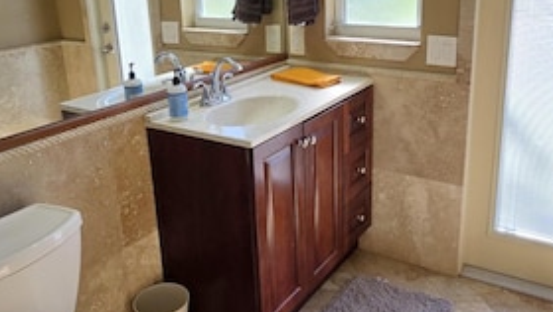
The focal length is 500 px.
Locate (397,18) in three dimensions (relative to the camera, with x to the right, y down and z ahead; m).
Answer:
(0.55, -0.62, 2.16)

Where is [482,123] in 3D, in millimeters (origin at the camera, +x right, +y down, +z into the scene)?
(892, -147, 2122)

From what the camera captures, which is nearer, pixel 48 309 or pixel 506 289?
pixel 48 309

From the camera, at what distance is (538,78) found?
196 centimetres

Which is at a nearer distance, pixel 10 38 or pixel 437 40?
pixel 10 38

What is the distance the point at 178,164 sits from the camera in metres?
1.79

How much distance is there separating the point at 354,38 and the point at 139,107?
41.2 inches

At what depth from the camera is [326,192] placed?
2080mm

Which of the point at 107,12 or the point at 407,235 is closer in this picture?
the point at 107,12

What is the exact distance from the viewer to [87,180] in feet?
5.43

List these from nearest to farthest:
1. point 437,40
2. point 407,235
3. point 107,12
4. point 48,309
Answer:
point 48,309 < point 107,12 < point 437,40 < point 407,235

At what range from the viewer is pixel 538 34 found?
1.90 metres

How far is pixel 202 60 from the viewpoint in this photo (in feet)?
6.96

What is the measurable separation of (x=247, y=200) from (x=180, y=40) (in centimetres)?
80

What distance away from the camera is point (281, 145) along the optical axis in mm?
1728

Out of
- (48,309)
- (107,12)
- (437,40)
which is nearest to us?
(48,309)

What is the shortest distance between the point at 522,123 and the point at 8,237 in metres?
1.88

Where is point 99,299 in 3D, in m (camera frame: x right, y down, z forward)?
(-0.60, 0.48, 1.82)

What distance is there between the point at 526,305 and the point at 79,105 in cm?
196

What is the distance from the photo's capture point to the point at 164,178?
6.06 feet

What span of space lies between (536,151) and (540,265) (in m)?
0.54

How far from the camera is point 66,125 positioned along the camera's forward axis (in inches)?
61.7

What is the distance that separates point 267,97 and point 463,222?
107cm
